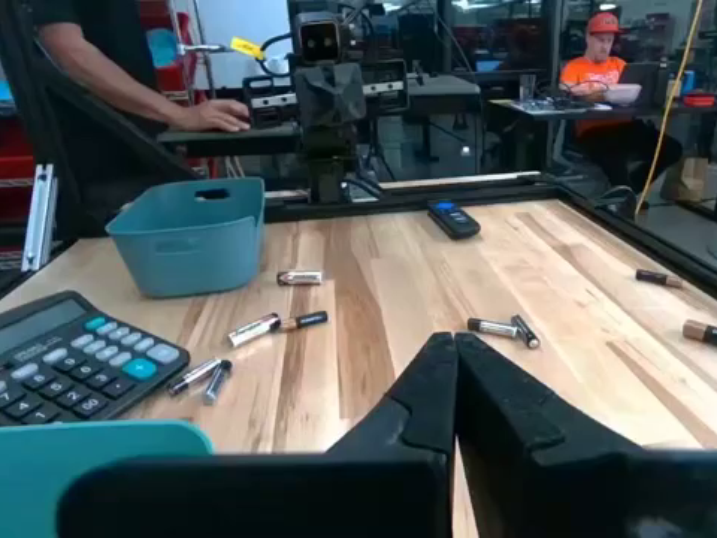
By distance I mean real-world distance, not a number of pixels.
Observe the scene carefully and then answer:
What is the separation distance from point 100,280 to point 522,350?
485mm

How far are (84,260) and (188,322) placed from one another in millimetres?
272

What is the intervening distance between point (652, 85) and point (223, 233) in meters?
2.561

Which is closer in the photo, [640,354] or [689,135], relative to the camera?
[640,354]

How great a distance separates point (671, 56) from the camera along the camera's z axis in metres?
2.503

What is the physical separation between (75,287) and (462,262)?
445mm

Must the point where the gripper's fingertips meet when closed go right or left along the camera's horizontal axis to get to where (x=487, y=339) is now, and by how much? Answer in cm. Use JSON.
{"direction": "right", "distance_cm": 9.0}

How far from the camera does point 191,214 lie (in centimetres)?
68.5

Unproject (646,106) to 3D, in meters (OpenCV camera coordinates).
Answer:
(1.424, -0.804, 2.254)

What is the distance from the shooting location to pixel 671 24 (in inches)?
97.07

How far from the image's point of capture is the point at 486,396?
74 mm

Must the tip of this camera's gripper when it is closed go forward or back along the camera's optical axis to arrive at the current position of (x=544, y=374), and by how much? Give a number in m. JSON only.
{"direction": "forward", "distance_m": 0.254}

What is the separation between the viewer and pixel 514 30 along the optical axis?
9.085ft

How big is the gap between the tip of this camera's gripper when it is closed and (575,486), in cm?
6.3

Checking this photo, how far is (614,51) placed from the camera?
249.0cm

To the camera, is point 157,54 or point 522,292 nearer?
point 522,292

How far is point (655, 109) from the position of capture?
2.214 m

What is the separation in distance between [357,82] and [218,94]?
253.3 centimetres

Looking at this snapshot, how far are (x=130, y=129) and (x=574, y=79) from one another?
237.9 centimetres

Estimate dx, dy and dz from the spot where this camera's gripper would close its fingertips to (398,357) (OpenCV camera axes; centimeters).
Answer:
(1.1, 5.4, 29.2)

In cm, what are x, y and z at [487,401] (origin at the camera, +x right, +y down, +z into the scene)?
(2.0, 2.0, 7.3)

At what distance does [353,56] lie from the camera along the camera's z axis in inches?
22.06

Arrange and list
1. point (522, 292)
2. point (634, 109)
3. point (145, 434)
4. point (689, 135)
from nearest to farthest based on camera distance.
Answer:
point (145, 434), point (522, 292), point (634, 109), point (689, 135)

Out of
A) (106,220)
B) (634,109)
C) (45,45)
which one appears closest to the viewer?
(45,45)

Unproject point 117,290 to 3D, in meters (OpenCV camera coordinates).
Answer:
(-0.265, 0.024, 0.569)

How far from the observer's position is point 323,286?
0.538 m
